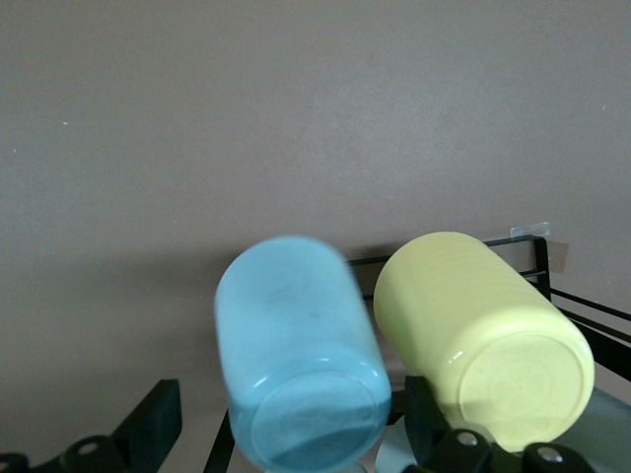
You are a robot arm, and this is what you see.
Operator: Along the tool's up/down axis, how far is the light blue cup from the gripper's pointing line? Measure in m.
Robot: up by 0.017 meters
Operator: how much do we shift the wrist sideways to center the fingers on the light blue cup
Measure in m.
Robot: right by 0.006 meters
